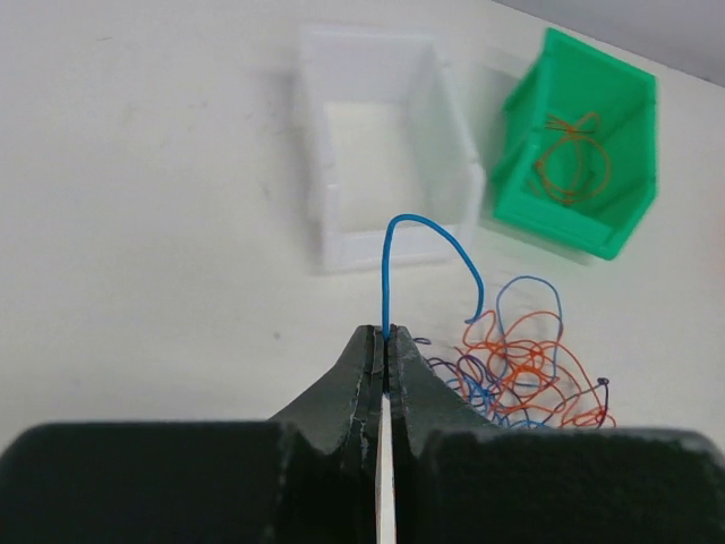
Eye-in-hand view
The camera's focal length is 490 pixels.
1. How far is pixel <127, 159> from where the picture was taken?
39 cm
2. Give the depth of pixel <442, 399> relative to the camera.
9 cm
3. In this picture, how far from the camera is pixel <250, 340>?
36 cm
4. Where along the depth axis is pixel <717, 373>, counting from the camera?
44 cm
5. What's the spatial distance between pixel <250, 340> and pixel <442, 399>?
29 cm
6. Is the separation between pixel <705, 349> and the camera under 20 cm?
No
